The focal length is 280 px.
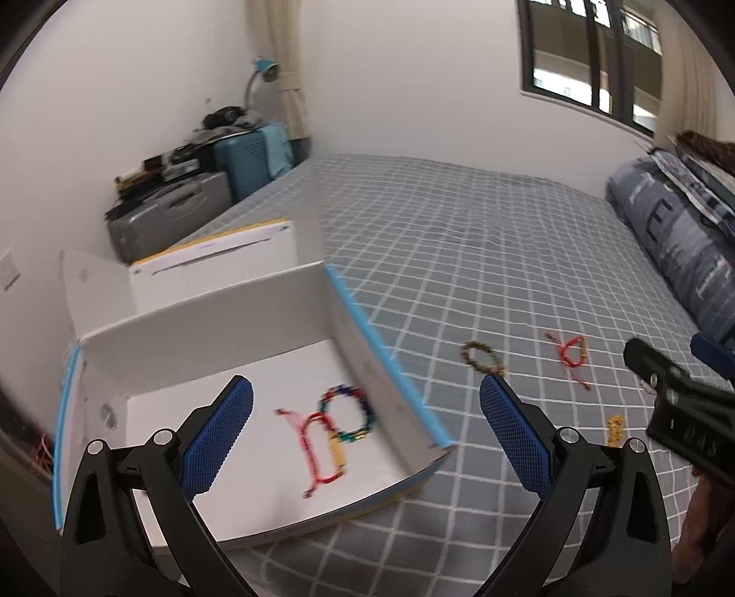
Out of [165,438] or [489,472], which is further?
[489,472]

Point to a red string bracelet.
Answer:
(319, 441)

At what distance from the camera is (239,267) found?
0.483 m

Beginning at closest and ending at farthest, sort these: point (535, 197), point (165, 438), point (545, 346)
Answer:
point (165, 438)
point (545, 346)
point (535, 197)

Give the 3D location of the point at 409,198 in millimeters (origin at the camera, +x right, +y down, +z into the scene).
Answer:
(145, -337, 875)

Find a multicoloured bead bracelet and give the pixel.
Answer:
[349,413]

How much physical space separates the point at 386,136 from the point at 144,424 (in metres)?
1.292

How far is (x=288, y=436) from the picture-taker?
268 millimetres

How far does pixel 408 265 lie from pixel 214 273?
1.223ft

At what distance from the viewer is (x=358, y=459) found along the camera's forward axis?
25.1 cm

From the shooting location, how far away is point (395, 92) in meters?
0.965

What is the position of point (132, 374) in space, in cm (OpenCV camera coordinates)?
(-30.2, 9.4, 26.3)

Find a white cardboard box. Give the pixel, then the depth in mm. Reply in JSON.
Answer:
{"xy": [386, 363], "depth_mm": 207}

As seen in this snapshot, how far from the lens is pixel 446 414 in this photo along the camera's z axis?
28.8 cm

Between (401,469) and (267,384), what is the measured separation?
0.185 m

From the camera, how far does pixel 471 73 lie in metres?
0.810

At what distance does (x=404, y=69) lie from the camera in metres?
0.888

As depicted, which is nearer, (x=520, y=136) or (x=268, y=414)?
(x=268, y=414)

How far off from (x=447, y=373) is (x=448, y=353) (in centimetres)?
3.3

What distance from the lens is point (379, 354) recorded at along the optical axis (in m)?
0.215
